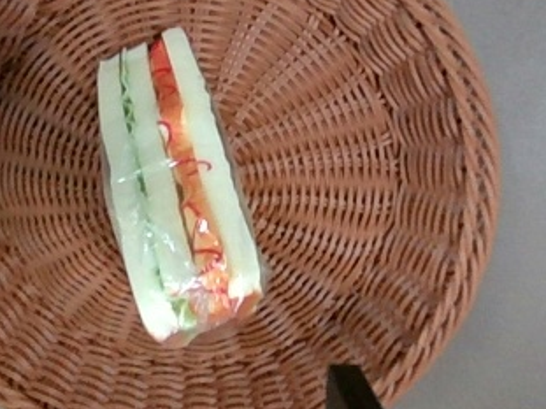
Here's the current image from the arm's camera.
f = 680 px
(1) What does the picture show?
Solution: A wrapped sandwich lies in a brown woven basket.
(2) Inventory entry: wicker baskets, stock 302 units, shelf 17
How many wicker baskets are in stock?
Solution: 302 units
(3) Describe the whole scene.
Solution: A brown wicker basket sits on a plain grey surface, seen from above. Inside it is a sandwich in clear wrapping, with white bread and green and orange-red fillings. A dark object pokes into view at the bottom edge.
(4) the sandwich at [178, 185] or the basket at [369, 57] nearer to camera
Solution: the sandwich
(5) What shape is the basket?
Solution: The basket is round.
